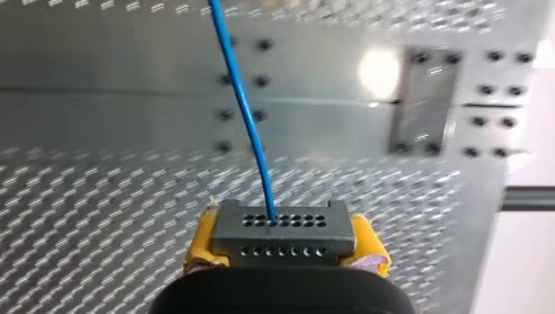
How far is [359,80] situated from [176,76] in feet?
0.533

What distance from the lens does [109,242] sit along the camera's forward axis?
0.382 m

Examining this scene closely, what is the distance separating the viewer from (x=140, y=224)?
379mm

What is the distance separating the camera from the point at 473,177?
15.66 inches

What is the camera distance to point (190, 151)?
363 mm

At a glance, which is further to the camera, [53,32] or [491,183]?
[491,183]

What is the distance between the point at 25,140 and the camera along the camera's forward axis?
1.136 ft

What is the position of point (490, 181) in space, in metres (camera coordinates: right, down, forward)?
(0.214, 0.013, 0.401)

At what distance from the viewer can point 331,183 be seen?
0.385 m

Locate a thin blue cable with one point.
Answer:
(245, 111)

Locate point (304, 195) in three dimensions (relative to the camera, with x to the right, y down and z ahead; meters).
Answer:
(0.025, 0.027, 0.387)

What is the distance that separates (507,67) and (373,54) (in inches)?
5.04

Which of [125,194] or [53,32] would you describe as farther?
[125,194]

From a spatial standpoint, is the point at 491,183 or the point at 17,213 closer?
the point at 17,213

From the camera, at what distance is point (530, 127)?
1.383ft

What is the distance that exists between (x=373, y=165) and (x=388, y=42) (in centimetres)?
11.4

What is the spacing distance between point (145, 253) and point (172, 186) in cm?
7.5

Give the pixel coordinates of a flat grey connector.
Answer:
(284, 229)

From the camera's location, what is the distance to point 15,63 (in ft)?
1.072
